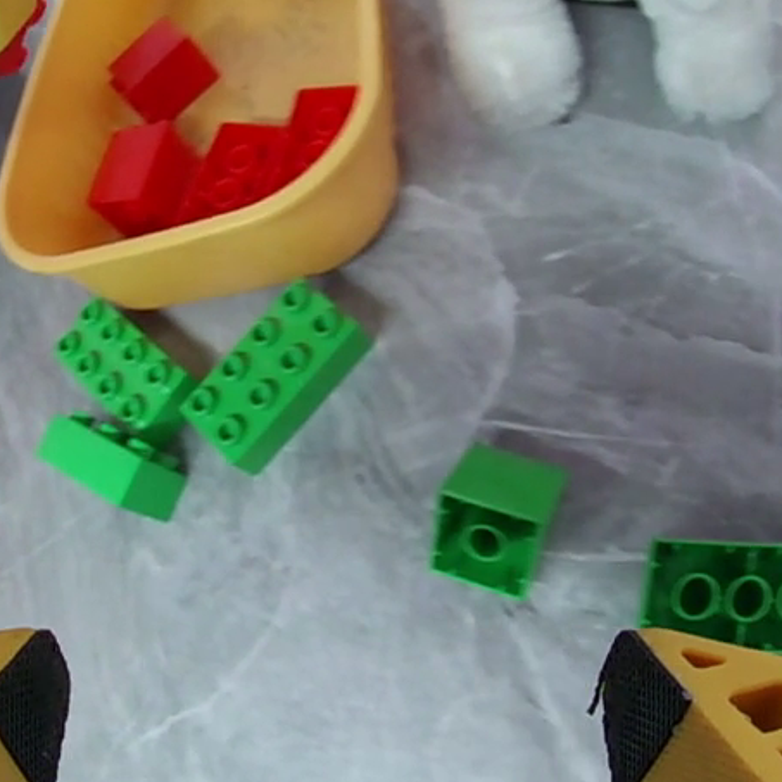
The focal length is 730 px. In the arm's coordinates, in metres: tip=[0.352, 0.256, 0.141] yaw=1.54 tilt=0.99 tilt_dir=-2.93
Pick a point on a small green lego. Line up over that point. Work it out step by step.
Small green lego: at (498, 501)
Where the gripper would land: (488, 661)
Error right in the picture ≈ 0.010 m
Error up in the picture ≈ 0.045 m
Picture right, in the arm's axes = (cos(yaw), sin(yaw)) = (cos(1.54), sin(1.54)) = (0.031, 1.000)
Picture up, in the arm's axes = (-sin(yaw), cos(yaw)) = (-1.000, 0.031)
Move = error right × picture right + error up × picture up = 0.010 × (0.031, 1.000) + 0.045 × (-1.000, 0.031) = (-0.045, 0.011) m
New position = tip + move = (0.352, 0.256) + (-0.045, 0.011) = (0.307, 0.267) m
Distance to move = √((-0.045)² + 0.011²) = 0.046 m
Lined up to begin with (within 0.02 m)? 0.046 ≥ 0.02, so no
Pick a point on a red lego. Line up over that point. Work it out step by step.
Red lego: at (163, 71)
Where the gripper would land: (488, 661)
Error right in the picture ≈ -0.120 m
Error up in the picture ≈ 0.253 m
Picture right, in the arm's axes = (cos(yaw), sin(yaw)) = (cos(1.54), sin(1.54)) = (0.031, 1.000)
Picture up, in the arm's axes = (-sin(yaw), cos(yaw)) = (-1.000, 0.031)
Move = error right × picture right + error up × picture up = -0.120 × (0.031, 1.000) + 0.253 × (-1.000, 0.031) = (-0.257, -0.112) m
New position = tip + move = (0.352, 0.256) + (-0.257, -0.112) = (0.095, 0.144) m
Distance to move = √((-0.257)² + (-0.112)²) = 0.280 m
Lined up to begin with (within 0.02 m)? 0.280 ≥ 0.02, so no
